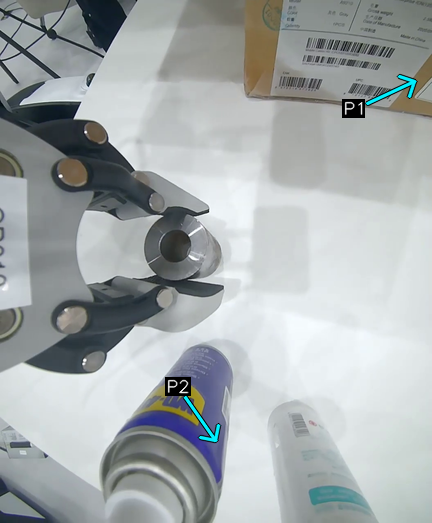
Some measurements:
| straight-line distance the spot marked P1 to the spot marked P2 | 26cm |
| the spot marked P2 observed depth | 8cm |
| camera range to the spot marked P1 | 13cm |
